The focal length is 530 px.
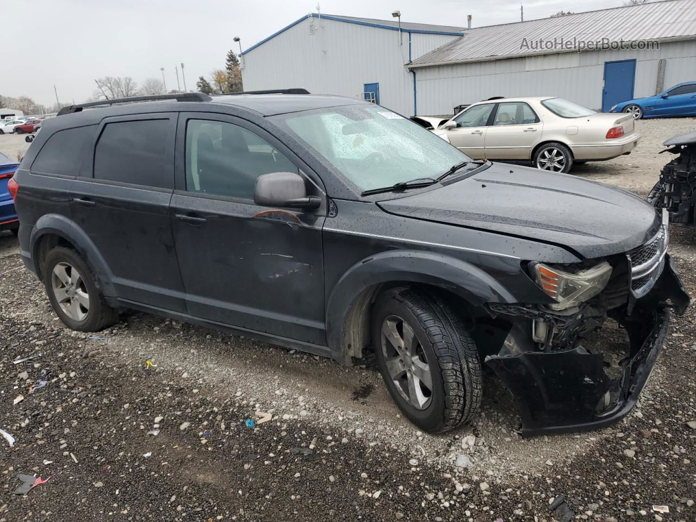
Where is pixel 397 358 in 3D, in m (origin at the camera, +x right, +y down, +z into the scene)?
(0.28, 0.56, 3.03)

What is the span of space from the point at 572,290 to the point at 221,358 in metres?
2.63

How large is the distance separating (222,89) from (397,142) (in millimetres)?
73618

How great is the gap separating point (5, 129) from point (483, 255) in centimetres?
5489

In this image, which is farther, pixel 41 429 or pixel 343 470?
pixel 41 429

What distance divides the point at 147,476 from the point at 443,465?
5.16 ft

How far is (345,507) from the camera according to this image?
2.53 m

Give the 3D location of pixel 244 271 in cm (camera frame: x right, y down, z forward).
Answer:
(-65, 6, 334)

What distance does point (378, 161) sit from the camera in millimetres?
3277

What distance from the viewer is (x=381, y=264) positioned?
275 cm

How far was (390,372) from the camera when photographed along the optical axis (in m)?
3.08

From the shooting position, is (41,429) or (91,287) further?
(91,287)

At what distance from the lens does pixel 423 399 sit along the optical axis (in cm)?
293

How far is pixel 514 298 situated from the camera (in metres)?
2.45

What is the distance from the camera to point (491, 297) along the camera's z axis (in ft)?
8.12

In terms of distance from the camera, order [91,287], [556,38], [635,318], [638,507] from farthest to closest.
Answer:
[556,38] > [91,287] > [635,318] > [638,507]

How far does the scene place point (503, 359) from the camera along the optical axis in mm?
2529

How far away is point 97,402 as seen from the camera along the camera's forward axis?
357 cm

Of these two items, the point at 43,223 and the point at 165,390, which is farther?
the point at 43,223

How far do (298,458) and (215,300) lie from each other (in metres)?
1.23

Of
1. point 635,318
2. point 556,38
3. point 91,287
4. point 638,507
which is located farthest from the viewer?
point 556,38

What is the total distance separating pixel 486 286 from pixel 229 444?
5.63ft

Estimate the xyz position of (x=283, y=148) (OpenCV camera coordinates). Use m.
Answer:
(-0.38, -0.66, 3.11)
